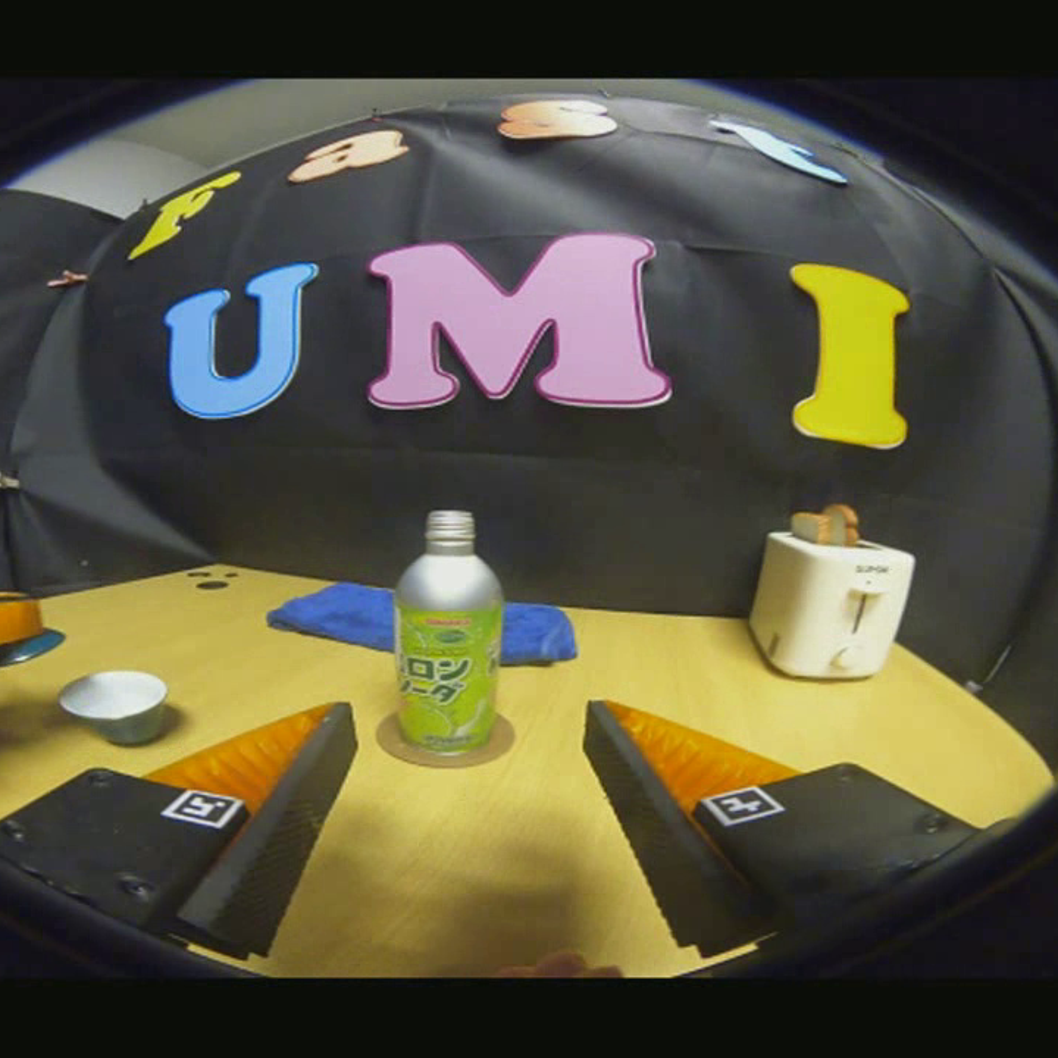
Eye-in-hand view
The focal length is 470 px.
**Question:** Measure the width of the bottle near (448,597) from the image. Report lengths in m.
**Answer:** roughly 0.063 m

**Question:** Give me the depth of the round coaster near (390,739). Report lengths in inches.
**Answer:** roughly 11.7 in

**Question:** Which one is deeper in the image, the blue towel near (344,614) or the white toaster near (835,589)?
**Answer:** the blue towel

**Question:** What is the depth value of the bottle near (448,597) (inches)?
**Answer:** roughly 10.2 in

